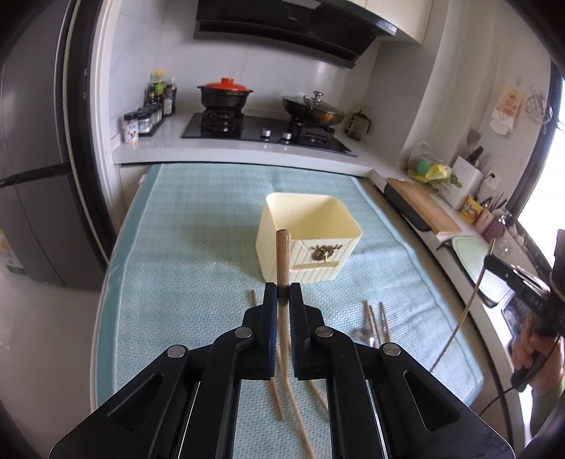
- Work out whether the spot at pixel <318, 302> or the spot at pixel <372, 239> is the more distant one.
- the spot at pixel <372, 239>
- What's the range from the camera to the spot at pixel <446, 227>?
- 0.593 m
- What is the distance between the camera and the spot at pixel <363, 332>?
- 0.352 m
